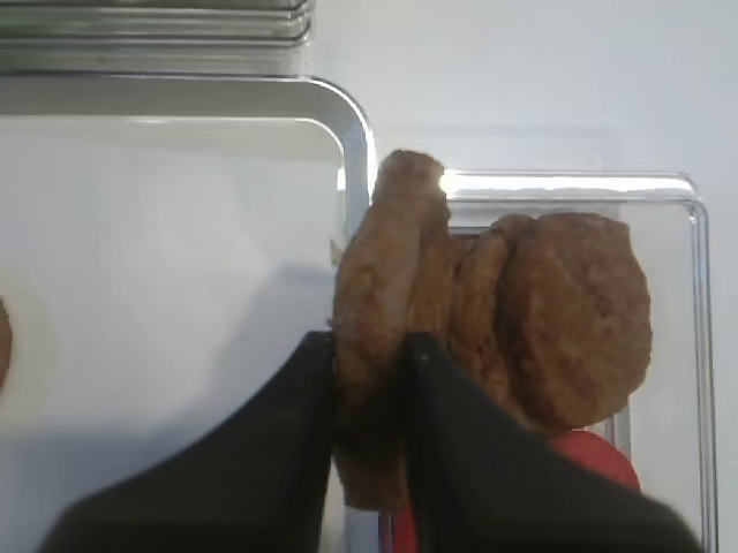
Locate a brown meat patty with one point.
(x=381, y=277)
